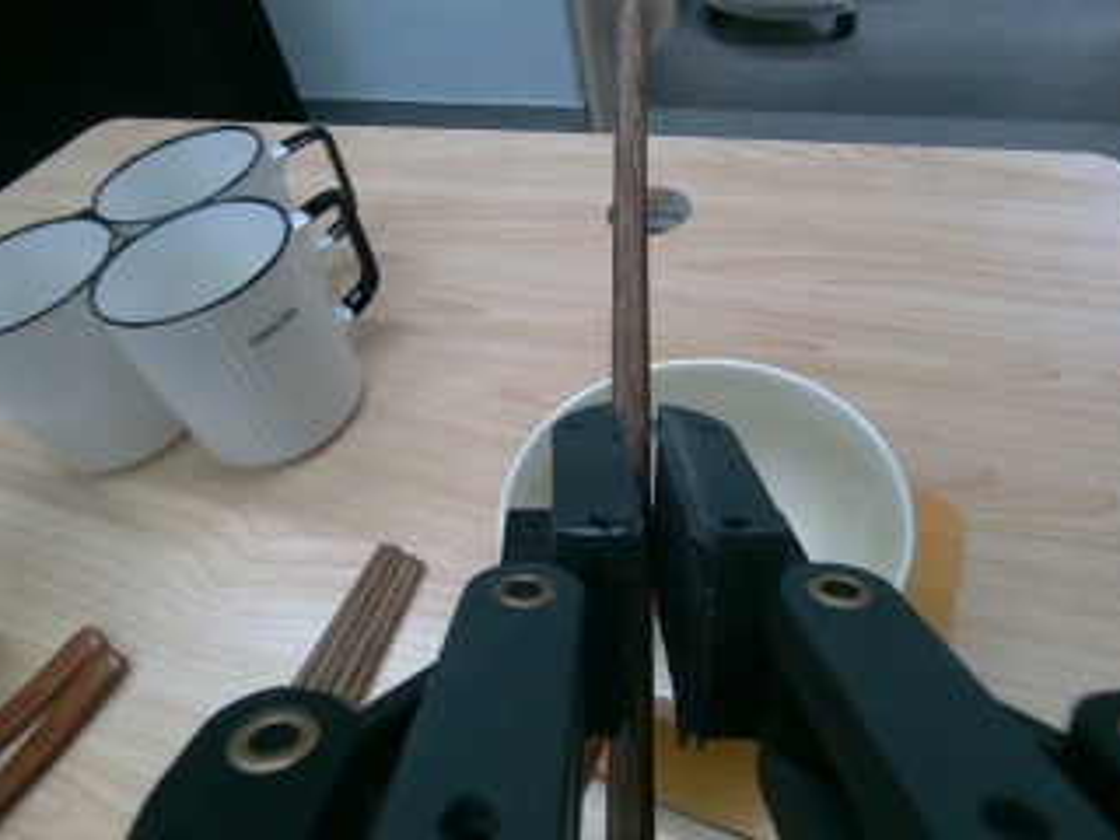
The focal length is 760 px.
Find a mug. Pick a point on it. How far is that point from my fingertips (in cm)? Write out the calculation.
Where the fingertips would meet: pixel (627, 463), depth: about 11.2 cm
Mug: pixel (36, 260), depth: about 36.7 cm
Ahead = object depth - fingertip depth = 36.7 - 11.2 = 25.5 cm
Right of the fingertips: about -26.7 cm
Down from the fingertips: about -8.4 cm
Distance = sqrt(ahead^2 + right^2 + down^2) = sqrt(25.5^2 + (-26.7)^2 + (-8.4)^2) = 37.9 cm
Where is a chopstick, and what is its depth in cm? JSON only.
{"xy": [344, 656], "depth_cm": 28.5}
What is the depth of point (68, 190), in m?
0.606
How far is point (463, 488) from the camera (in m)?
0.334
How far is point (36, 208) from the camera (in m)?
0.597
